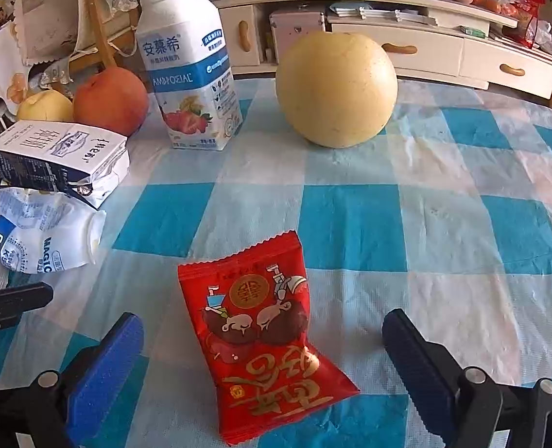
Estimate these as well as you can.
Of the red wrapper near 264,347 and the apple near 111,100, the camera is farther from the apple.
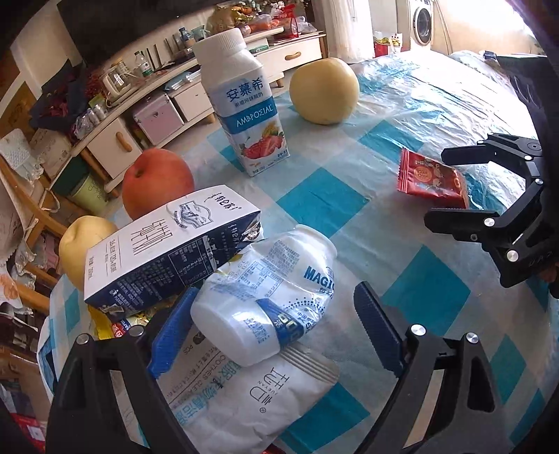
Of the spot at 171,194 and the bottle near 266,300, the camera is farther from the spot at 171,194.
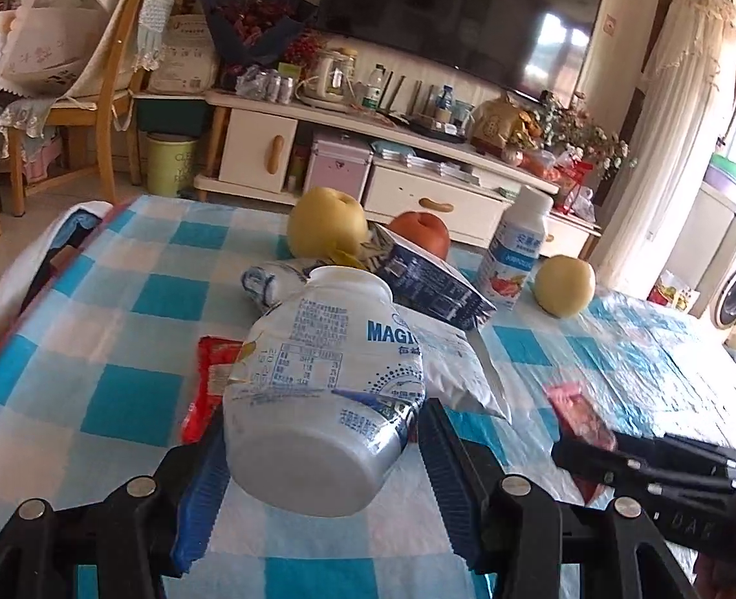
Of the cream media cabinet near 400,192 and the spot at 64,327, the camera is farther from the cream media cabinet near 400,192.
